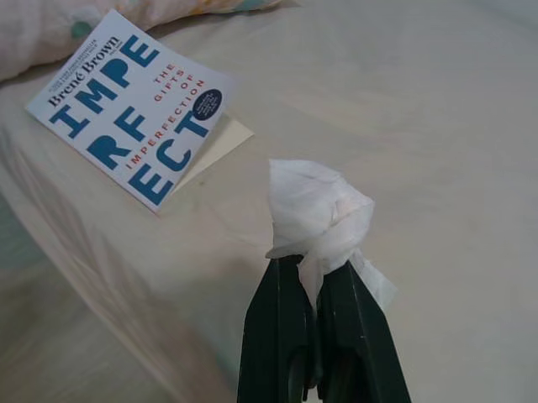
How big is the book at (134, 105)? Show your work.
Real size: about 13.8 cm
Edge pixels: (91, 161), (176, 53)
Apparent size = sqrt((176 - 91)^2 + (161 - 53)^2) = 137 px
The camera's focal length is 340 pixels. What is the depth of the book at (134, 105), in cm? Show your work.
Depth = focal length * real size / apparent size = 340 * 13.8 / 137 = 34.2 cm
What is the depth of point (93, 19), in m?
0.370
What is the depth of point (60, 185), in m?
0.301
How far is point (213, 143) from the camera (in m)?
0.329
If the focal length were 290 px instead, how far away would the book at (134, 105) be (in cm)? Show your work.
Depth = focal length * real size / apparent size = 290 * 13.8 / 137 = 29.2 cm
